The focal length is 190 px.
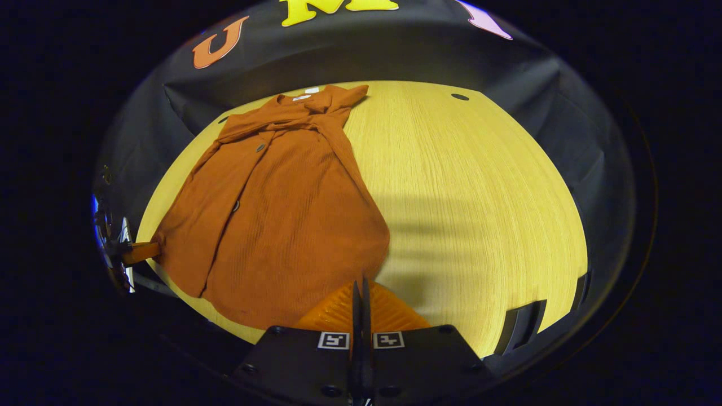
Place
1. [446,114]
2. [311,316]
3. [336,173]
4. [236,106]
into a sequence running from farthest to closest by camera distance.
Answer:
[236,106]
[446,114]
[336,173]
[311,316]

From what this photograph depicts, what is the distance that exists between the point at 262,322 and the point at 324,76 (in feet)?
2.454

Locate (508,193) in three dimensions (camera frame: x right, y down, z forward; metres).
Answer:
(0.196, -0.022, 0.183)

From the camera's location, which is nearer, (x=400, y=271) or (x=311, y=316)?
(x=311, y=316)

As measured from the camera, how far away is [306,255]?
159 mm

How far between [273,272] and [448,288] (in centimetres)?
16.4

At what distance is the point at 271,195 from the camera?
7.84 inches

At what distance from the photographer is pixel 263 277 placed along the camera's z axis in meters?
0.146

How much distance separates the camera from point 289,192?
201mm

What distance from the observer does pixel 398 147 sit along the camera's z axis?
9.54 inches

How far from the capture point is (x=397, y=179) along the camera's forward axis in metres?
0.208

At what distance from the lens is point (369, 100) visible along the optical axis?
1.169 ft

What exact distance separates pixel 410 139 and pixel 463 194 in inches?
5.02

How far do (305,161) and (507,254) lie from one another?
0.278 m

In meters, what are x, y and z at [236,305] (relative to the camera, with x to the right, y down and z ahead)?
(-0.129, 0.115, 0.125)

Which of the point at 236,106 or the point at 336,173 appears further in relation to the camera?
the point at 236,106

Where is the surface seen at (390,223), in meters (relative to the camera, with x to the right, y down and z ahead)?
(0.028, 0.017, 0.176)

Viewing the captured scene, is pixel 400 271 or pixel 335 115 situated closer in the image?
pixel 400 271

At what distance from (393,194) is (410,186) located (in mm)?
24

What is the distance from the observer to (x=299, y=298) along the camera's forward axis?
136mm

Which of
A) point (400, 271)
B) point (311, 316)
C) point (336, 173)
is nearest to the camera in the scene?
point (311, 316)

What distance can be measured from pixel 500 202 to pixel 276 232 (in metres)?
0.265

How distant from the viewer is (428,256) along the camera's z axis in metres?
0.152
